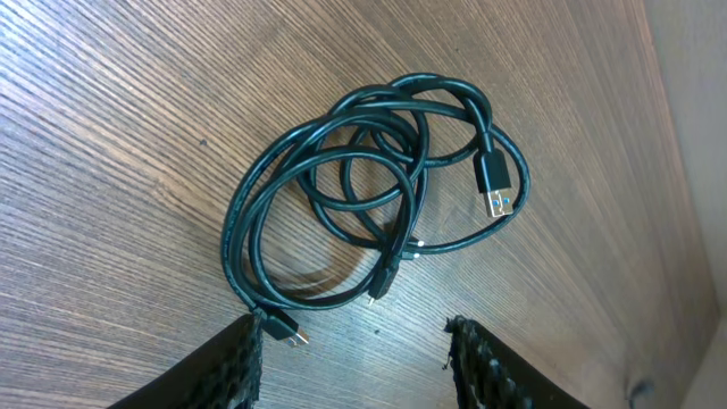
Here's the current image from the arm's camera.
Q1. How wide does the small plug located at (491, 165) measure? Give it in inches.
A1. about 0.6 in

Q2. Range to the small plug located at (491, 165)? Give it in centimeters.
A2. about 17.4 cm

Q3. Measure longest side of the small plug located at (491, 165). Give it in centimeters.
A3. about 3.0 cm

